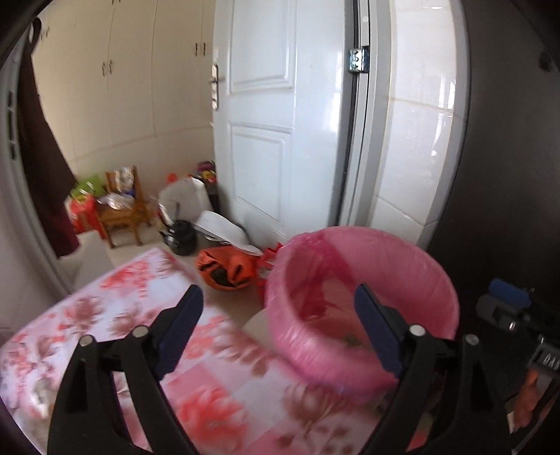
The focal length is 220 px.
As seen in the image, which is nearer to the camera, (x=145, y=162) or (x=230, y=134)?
(x=230, y=134)

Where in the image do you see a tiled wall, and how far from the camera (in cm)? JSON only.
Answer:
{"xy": [413, 157], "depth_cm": 46.0}

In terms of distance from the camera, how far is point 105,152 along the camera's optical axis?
1343 mm

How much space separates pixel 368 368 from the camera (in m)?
0.141

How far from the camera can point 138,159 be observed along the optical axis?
1.545m

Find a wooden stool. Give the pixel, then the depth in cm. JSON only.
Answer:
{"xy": [123, 213], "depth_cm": 124.1}

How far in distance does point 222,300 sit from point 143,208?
1038 mm

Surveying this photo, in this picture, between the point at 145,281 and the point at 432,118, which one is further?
the point at 432,118

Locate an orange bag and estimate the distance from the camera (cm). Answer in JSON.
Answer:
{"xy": [228, 270], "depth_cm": 100.8}

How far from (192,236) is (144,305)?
1.090 meters

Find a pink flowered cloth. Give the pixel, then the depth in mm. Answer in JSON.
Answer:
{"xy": [105, 315], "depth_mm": 230}

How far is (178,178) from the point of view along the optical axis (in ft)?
5.947

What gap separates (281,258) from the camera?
25.9cm

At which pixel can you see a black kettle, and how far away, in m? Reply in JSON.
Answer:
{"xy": [180, 236], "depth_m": 1.248}

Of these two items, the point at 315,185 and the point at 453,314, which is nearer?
the point at 453,314

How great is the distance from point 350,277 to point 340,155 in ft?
1.417

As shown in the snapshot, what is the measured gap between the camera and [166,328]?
72mm

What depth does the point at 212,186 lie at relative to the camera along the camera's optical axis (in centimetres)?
147.0

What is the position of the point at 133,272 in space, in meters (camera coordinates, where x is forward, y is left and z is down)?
(0.315, 0.258, 0.075)

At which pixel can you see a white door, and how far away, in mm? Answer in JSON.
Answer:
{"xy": [280, 122], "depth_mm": 771}

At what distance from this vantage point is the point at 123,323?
0.228 meters

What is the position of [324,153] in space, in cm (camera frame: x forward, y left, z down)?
(67.4, -15.1, -25.6)

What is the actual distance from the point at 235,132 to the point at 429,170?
93.7 centimetres
